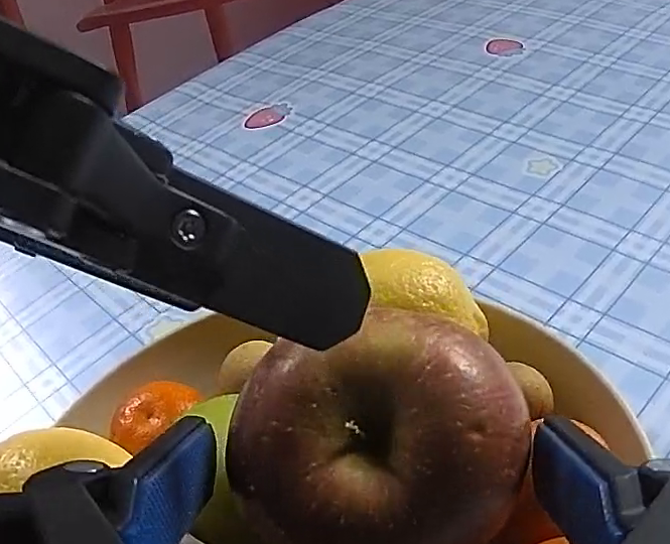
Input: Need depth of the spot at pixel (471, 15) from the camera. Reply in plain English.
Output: The photo places the spot at pixel (471, 15) at a depth of 51.2 cm.
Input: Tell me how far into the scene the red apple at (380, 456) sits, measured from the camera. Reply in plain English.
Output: The photo places the red apple at (380, 456) at a depth of 12.8 cm.
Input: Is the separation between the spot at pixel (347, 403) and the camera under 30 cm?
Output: yes
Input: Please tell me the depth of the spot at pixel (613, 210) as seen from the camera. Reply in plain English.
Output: The camera is separated from the spot at pixel (613, 210) by 31.2 cm.
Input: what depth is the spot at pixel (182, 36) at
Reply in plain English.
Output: The spot at pixel (182, 36) appears at a camera distance of 91.5 cm.
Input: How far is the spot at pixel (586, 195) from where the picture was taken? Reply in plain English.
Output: From the viewpoint of this photo, the spot at pixel (586, 195) is 32.5 cm away.
